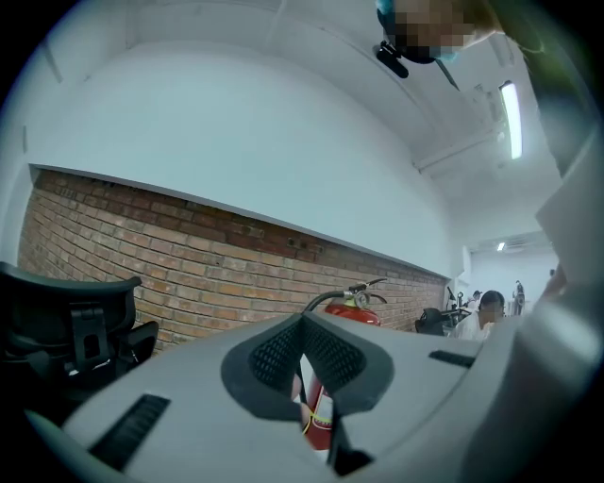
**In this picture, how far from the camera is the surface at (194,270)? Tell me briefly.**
Close to 56.1 cm.

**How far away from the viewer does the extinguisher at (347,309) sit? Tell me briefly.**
Close to 27.3 cm.

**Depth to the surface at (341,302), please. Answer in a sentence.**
The depth is 30.1 cm.

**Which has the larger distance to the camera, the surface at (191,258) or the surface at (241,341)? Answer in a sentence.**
The more distant is the surface at (191,258).

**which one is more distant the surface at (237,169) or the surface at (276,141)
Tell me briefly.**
Farther: the surface at (276,141)

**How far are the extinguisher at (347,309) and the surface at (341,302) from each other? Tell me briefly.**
Best guess: 2.9 cm.

